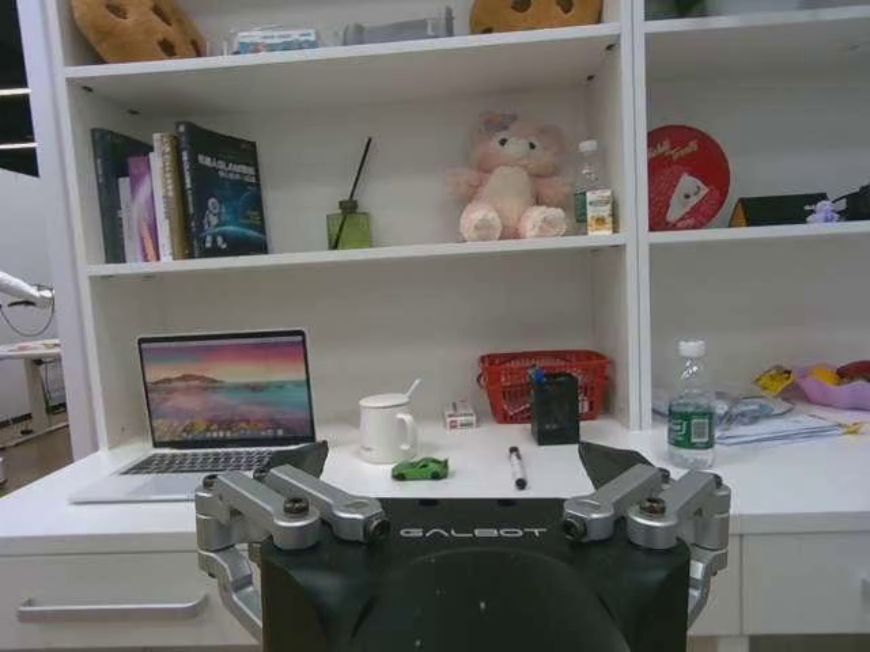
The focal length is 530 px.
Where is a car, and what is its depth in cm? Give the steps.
Location: (420, 469)
Opposite edges: (392, 468), (449, 468)
Size in the image = 449 − 392 = 57 px
Actual size ≈ 8.4 cm
Depth = focal length × actual size / size in the image = 530 × 8.4 / 57 = 78.1 cm
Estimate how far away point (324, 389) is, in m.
1.20
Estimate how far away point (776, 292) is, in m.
1.13
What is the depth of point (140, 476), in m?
0.81
